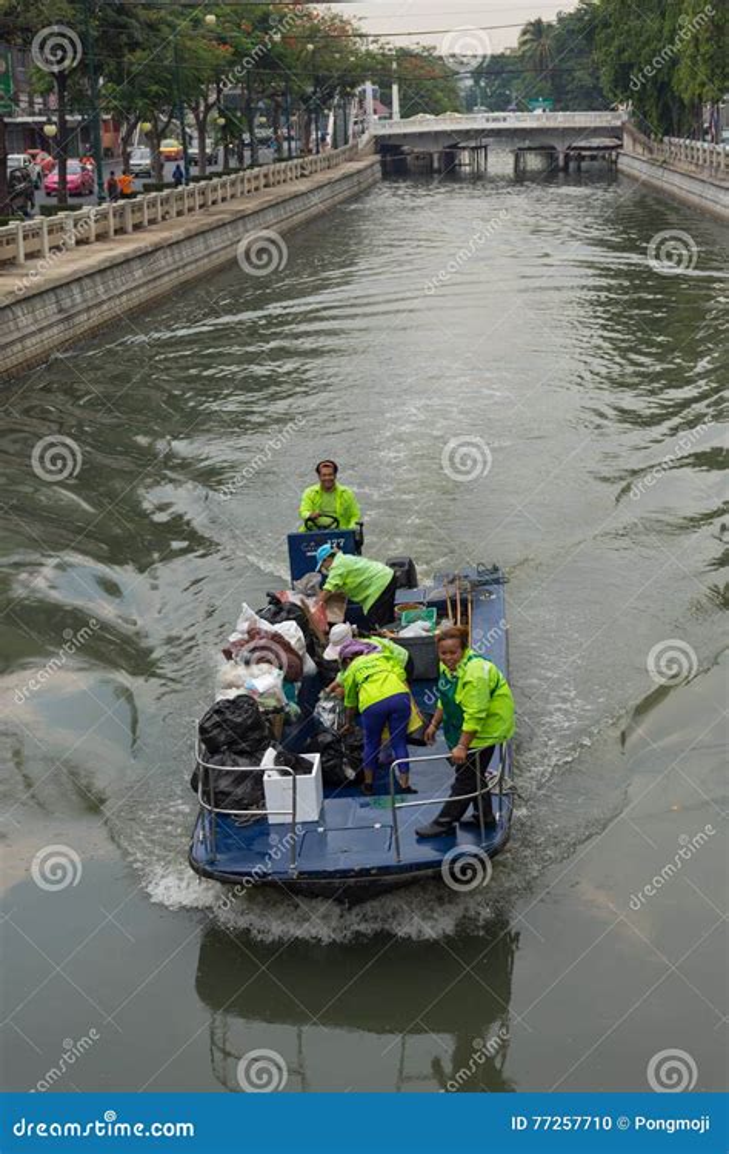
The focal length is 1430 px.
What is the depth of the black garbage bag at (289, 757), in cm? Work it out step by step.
Opposite edges: (274, 753), (311, 769)
Actual span ≈ 30.8 cm
Span in pixels = sqrt((311 - 274)^2 + (769 - 753)^2) = 40 px
Distance = focal length * actual span / span in pixels = 1430 * 30.8 / 40 = 1101.1 cm
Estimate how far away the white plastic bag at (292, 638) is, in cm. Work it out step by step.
Opposite edges: (274, 624), (305, 653)
Actual span ≈ 37.7 cm
Span in pixels = sqrt((305 - 274)^2 + (653 - 624)^2) = 42 px
Distance = focal length * actual span / span in pixels = 1430 * 37.7 / 42 = 1283.6 cm
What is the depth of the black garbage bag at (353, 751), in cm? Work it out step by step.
Opposite edges: (351, 724), (357, 773)
Actual span ≈ 39.4 cm
Span in pixels = sqrt((357 - 351)^2 + (773 - 724)^2) = 49 px
Distance = focal length * actual span / span in pixels = 1430 * 39.4 / 49 = 1149.8 cm
